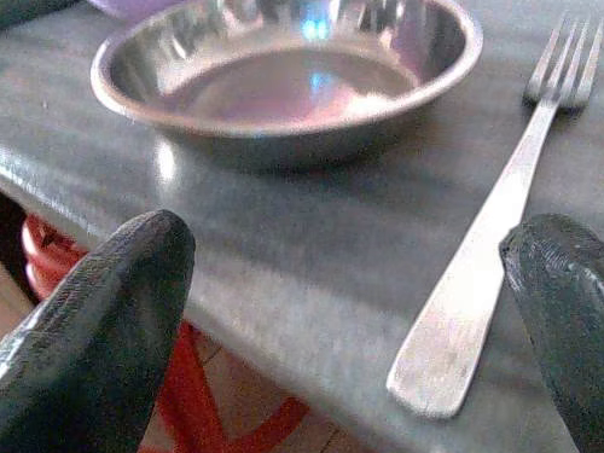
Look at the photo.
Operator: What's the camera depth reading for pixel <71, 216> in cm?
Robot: about 16.8 centimetres
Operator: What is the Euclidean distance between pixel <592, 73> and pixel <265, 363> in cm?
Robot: about 17.0 centimetres
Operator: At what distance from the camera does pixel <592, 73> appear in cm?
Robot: about 18.8 centimetres
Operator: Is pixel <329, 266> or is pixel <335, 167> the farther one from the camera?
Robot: pixel <335, 167>
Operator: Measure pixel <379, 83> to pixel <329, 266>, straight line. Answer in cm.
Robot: about 9.7 centimetres
